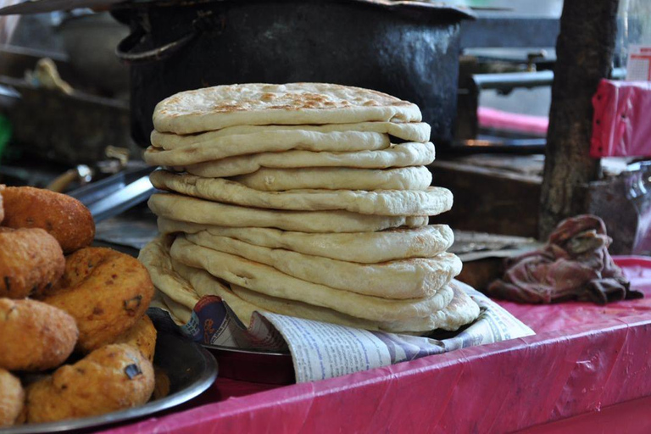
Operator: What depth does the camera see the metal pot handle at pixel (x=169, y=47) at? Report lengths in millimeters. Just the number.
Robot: 1073
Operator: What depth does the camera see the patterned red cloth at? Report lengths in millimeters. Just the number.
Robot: 1079
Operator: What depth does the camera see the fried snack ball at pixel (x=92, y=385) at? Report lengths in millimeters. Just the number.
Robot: 650
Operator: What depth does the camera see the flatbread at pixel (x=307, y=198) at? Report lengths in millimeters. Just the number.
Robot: 786
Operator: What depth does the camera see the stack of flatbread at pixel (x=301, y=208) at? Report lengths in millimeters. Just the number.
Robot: 788
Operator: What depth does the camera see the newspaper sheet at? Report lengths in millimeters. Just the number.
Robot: 771
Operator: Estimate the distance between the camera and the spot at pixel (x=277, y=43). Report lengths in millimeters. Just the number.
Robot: 1111
